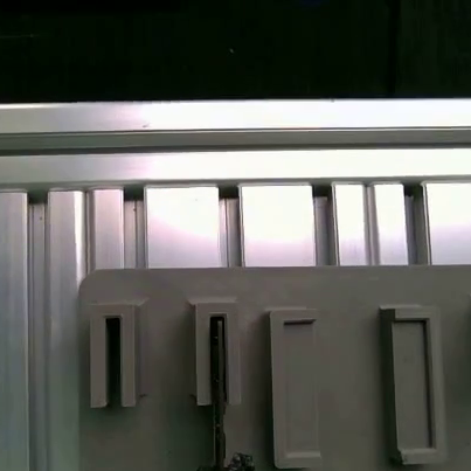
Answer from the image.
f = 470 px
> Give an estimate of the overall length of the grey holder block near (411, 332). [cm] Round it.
6
